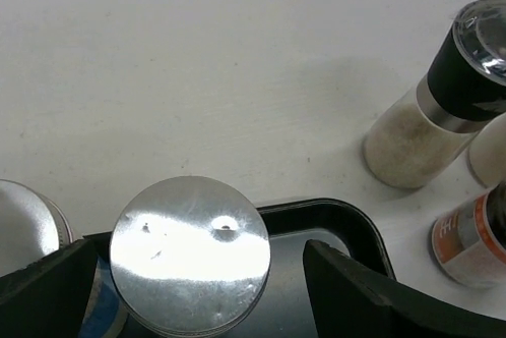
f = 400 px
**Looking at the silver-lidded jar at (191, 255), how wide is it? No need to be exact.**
The silver-lidded jar at (191, 255): about 6 centimetres.

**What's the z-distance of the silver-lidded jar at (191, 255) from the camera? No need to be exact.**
I'd estimate 14 centimetres.

